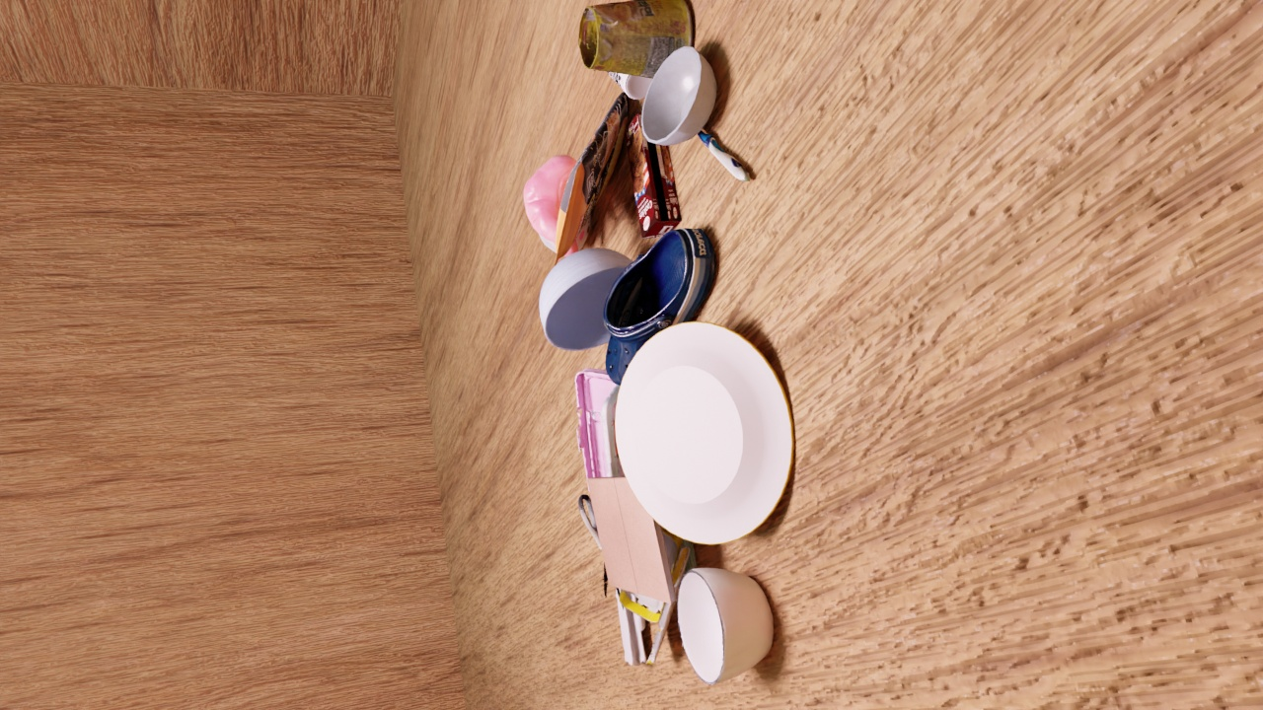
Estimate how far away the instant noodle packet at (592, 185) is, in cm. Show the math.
Edges: (624, 94), (557, 258)
True span across the line of sight ≈ 22.8 cm
Span in the image = √((624 - 557)² + (258 - 94)²) = 177 px
Focal length ≈ 910 px
Distance from the camera = focal length × true span / span in the image = 910 × 22.8 / 177 = 117.2 cm
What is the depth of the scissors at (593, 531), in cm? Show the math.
Edges: (584, 494), (618, 601)
True span across the line of sight ≈ 15.5 cm
Span in the image = √((618 - 584)² + (601 - 494)²) = 112 px
Distance from the camera = focal length × true span / span in the image = 910 × 15.5 / 112 = 125.9 cm
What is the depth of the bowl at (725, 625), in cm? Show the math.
Edges: (715, 568), (715, 684)
True span across the line of sight ≈ 12.1 cm
Span in the image = 684 - 568 = 116 px
Distance from the camera = focal length × true span / span in the image = 910 × 12.1 / 116 = 94.9 cm
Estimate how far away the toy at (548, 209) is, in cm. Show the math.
Edges: (568, 155), (546, 247)
True span across the line of sight ≈ 13.6 cm
Span in the image = √((568 - 546)² + (247 - 155)²) = 95 px
Distance from the camera = focal length × true span / span in the image = 910 × 13.6 / 95 = 130.3 cm
